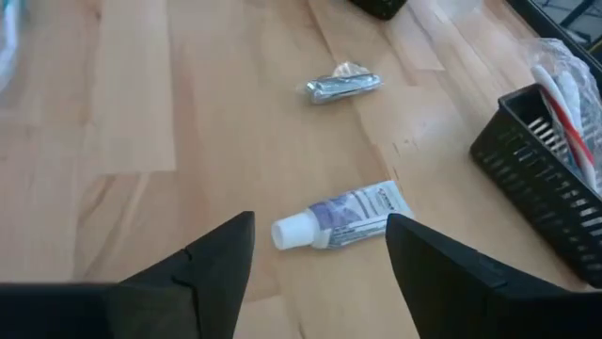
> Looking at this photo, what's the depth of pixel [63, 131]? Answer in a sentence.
It's roughly 16.8 centimetres from the lens.
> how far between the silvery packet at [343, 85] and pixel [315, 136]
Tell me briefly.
About 5.3 centimetres, straight-line.
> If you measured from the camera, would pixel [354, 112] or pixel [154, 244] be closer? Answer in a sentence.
Pixel [154, 244] is closer.
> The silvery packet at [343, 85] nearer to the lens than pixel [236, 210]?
No.
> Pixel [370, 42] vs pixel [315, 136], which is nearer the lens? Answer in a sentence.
Pixel [315, 136] is in front.
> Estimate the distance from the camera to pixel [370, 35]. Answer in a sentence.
It's 31.7 centimetres away.
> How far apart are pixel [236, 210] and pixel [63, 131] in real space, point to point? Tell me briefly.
Close to 10.5 centimetres.
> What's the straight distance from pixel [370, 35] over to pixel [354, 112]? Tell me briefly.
Straight line: 12.3 centimetres.
